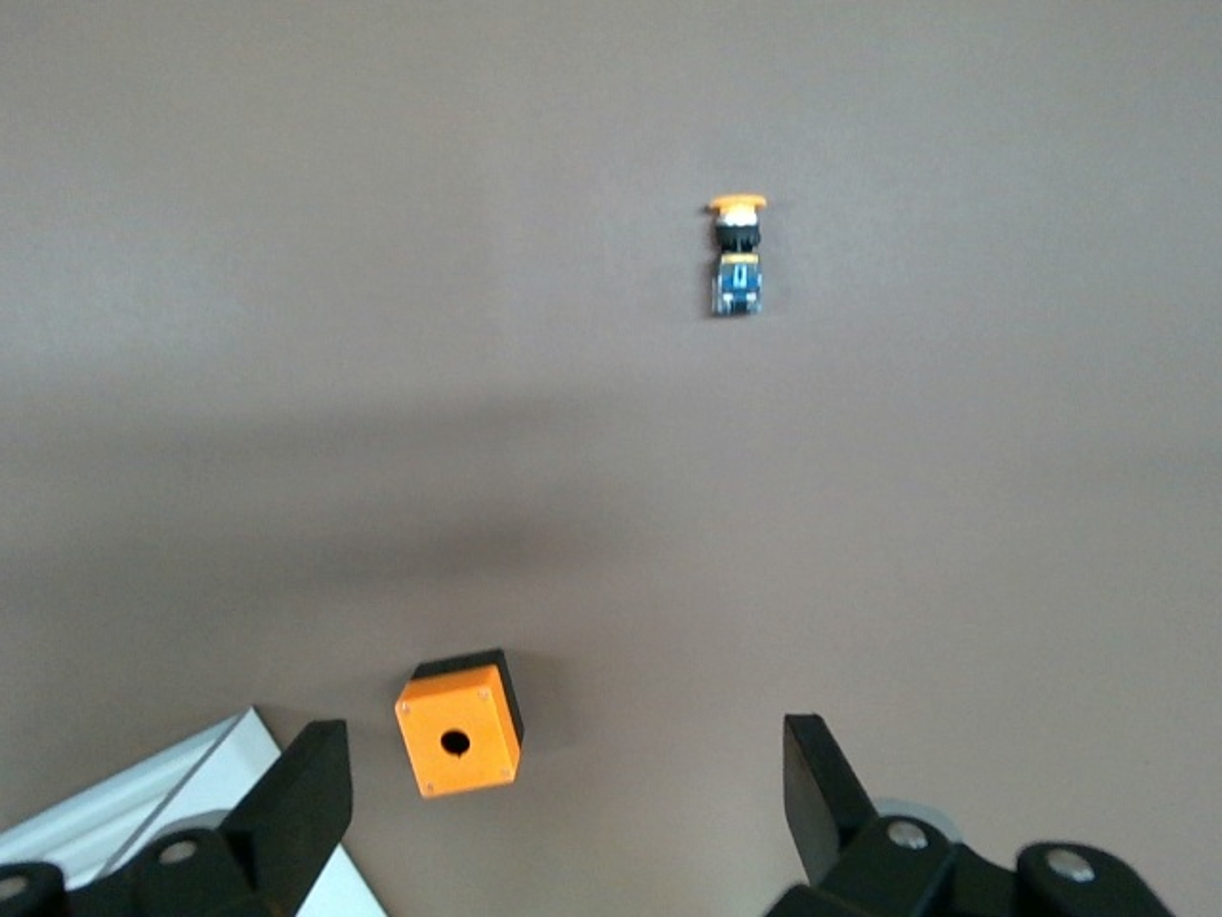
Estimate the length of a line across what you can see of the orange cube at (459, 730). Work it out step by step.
True size: about 9.2 cm
Edge pixels: (447, 665), (471, 790)
Apparent size = sqrt((471 - 447)^2 + (790 - 665)^2) = 127 px
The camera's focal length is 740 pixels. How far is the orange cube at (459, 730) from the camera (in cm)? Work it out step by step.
Depth = focal length * true size / apparent size = 740 * 9.2 / 127 = 53.6 cm
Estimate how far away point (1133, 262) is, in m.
0.52
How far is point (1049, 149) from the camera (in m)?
0.51
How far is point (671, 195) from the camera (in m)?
0.51
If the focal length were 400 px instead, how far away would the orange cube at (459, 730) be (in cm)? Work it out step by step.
Depth = focal length * true size / apparent size = 400 * 9.2 / 127 = 29.0 cm
